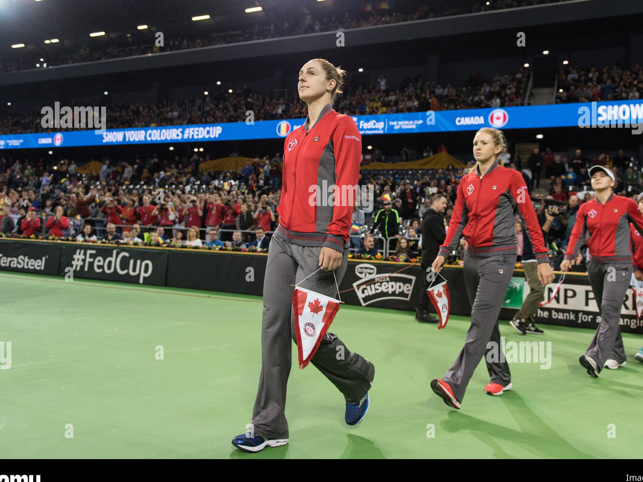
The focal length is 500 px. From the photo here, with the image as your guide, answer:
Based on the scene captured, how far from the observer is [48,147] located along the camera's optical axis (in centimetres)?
3133

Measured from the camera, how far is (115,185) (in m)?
26.0

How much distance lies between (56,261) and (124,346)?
8.62 m

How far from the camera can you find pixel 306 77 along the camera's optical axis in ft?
9.97

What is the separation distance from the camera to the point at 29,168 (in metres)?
29.9

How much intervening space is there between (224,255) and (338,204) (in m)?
8.50

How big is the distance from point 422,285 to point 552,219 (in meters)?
4.26

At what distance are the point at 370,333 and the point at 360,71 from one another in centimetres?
2361

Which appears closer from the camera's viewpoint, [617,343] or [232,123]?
[617,343]

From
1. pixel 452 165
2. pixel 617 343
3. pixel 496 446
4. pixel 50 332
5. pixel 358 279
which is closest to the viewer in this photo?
pixel 496 446

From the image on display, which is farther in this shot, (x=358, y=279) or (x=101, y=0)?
(x=101, y=0)

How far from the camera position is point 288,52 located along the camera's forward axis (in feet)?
83.9

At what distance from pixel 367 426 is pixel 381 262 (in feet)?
19.9

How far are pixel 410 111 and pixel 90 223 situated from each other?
13912 millimetres

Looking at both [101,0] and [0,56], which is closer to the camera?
[101,0]

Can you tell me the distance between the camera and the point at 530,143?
22998mm

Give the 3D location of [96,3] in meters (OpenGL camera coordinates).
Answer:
(-15.05, 15.92, -33.58)

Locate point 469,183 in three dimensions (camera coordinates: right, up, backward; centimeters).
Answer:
(126, 49, -420)

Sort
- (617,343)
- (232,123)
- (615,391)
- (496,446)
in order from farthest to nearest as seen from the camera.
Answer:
(232,123) > (617,343) > (615,391) > (496,446)

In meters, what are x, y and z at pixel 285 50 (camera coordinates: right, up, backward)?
(-1.82, 9.83, -25.56)

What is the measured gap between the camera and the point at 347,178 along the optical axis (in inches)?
109

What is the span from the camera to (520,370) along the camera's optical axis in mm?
5021

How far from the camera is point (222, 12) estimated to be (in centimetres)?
3252
